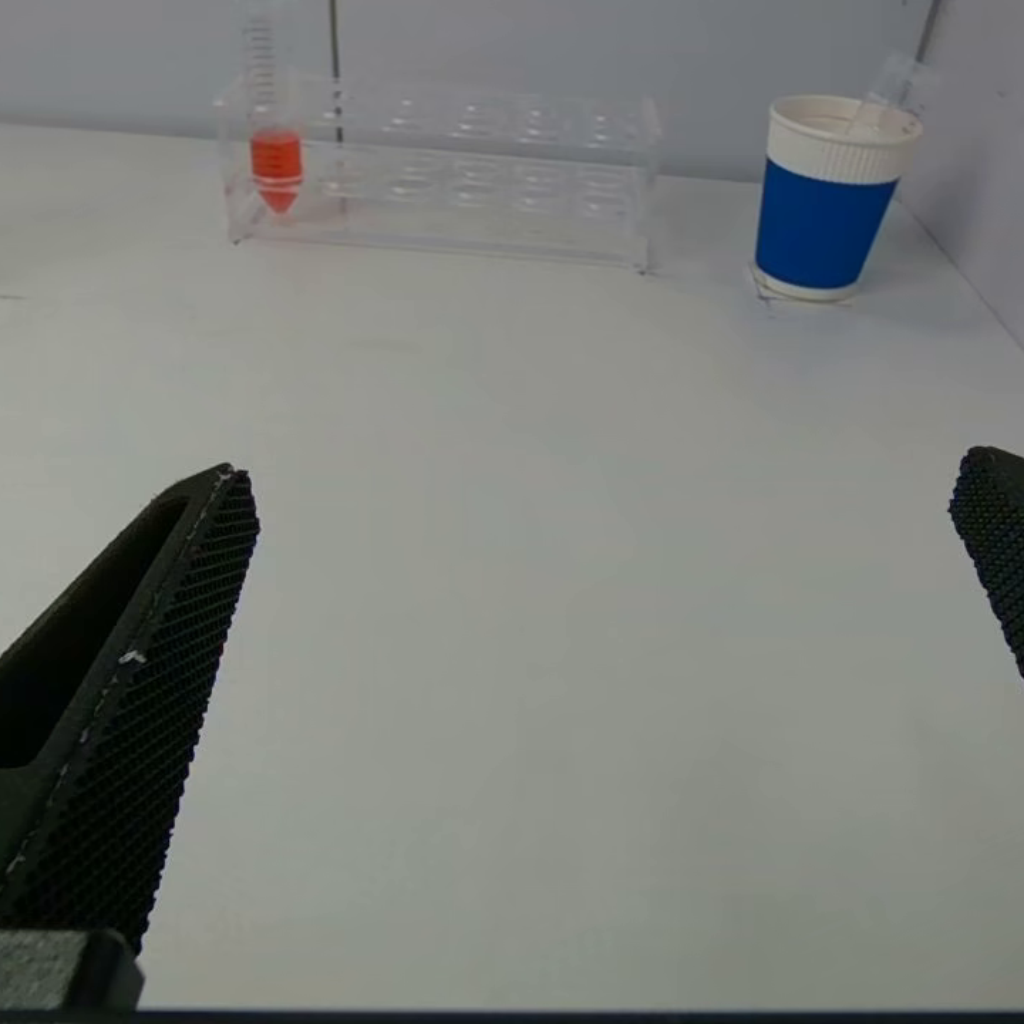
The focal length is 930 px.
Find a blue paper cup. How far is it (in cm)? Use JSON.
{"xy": [839, 161], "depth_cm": 45.6}
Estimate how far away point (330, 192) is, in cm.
54.8
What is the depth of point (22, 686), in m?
0.087
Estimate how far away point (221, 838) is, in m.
0.234
